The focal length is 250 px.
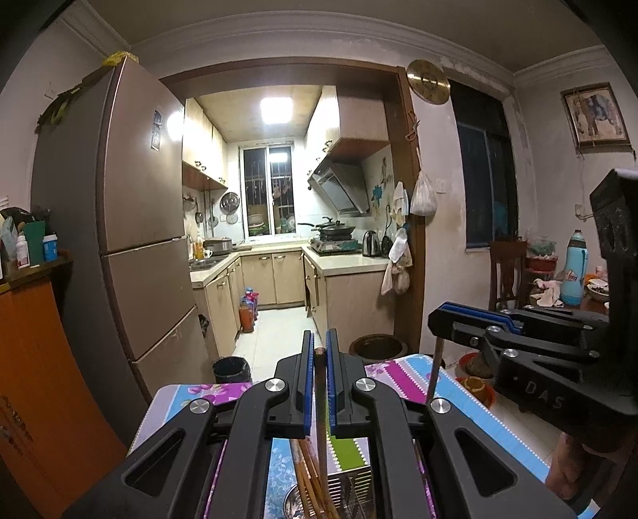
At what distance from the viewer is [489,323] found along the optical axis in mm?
110

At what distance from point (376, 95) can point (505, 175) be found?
1.262 metres

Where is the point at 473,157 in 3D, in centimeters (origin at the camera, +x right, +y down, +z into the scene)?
(114.0, -84.0, 139.9)

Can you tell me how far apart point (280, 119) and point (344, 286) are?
2126 mm

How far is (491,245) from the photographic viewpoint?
148.1 centimetres

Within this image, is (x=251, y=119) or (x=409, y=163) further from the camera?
(x=251, y=119)

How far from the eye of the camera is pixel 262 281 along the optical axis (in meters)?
3.029

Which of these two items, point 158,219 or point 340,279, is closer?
point 158,219

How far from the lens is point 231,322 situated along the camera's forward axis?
2127mm

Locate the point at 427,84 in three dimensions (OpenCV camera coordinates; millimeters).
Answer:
(726, -1242, 1149)

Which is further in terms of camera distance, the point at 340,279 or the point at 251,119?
the point at 251,119

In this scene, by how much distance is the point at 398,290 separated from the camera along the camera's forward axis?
58.12 inches

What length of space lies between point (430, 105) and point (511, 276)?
4.582 ft

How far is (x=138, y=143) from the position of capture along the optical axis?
0.603m

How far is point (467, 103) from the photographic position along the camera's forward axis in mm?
1330

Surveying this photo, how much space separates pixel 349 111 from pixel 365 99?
170mm

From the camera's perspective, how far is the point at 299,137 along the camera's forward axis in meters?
3.119
